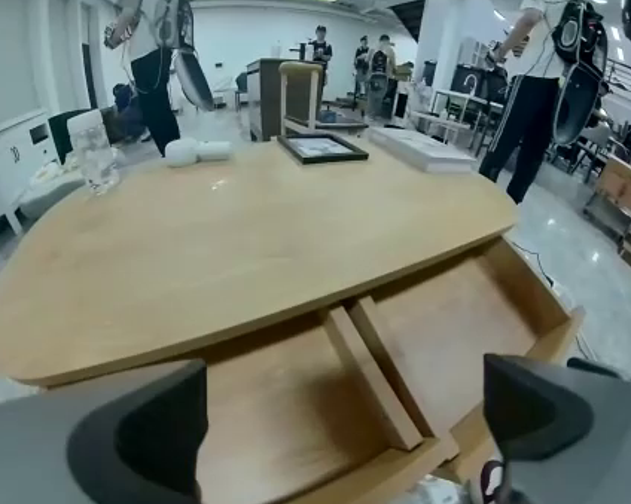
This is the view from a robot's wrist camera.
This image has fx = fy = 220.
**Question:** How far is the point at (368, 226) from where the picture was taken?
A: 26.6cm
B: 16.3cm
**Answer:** A

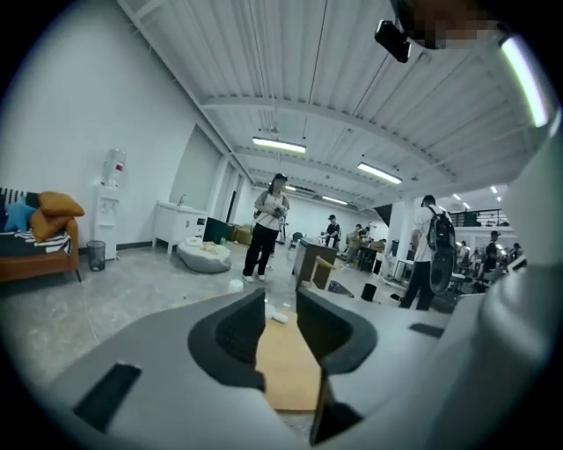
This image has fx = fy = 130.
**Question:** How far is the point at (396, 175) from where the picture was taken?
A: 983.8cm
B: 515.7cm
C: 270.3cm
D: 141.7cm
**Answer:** C

